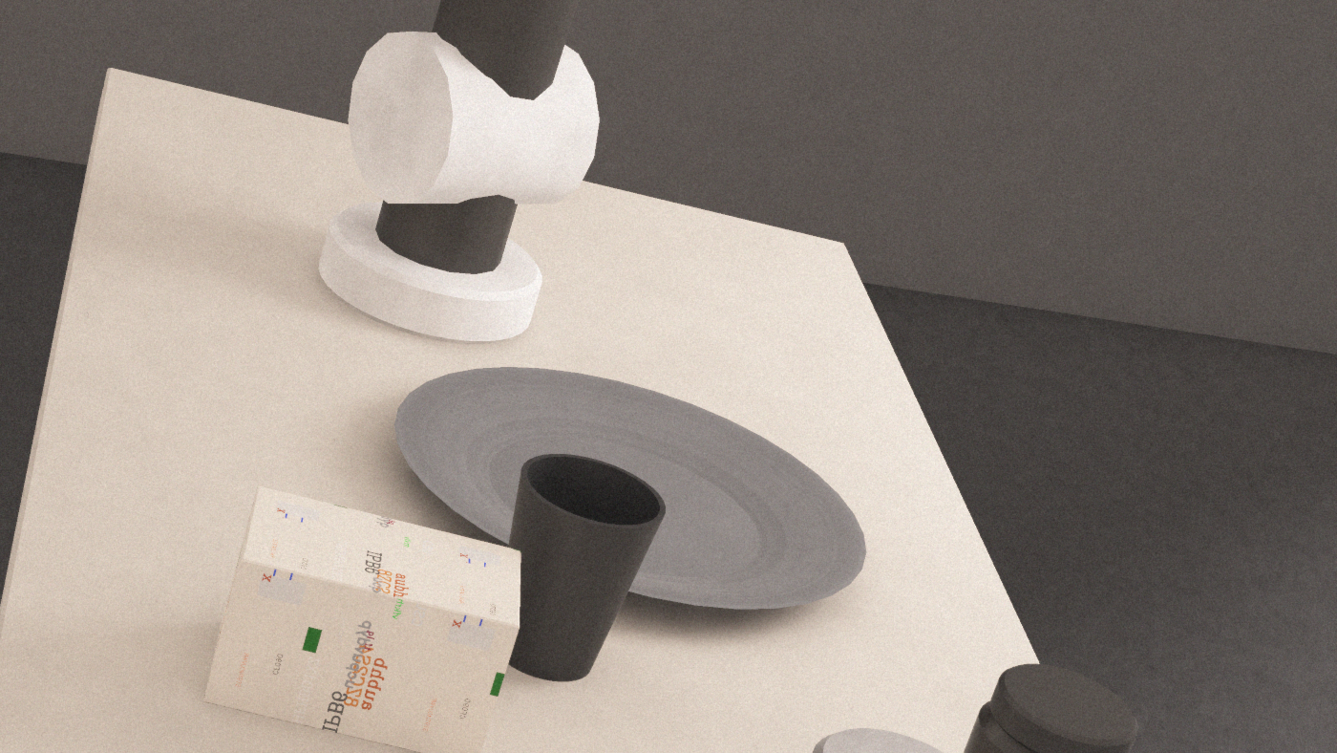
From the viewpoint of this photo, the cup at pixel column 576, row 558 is 4.3 feet away.
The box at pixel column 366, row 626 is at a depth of 4.0 feet.
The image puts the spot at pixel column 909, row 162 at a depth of 14.5 feet.
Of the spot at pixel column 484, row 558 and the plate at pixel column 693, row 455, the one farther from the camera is the plate at pixel column 693, row 455.
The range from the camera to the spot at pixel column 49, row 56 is 12.8 feet.
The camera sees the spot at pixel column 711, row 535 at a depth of 5.1 feet.
